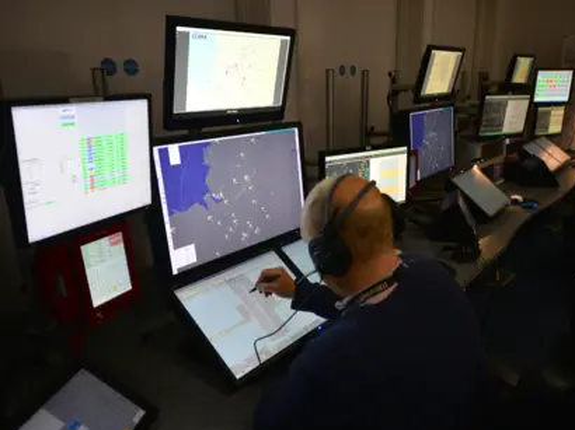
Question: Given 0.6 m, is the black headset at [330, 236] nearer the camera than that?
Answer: no

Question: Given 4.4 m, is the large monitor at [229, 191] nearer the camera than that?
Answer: yes

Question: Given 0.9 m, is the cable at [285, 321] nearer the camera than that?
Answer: no

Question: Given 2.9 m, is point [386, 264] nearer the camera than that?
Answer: yes

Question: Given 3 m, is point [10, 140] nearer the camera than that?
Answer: yes

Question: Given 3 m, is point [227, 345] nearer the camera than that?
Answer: yes

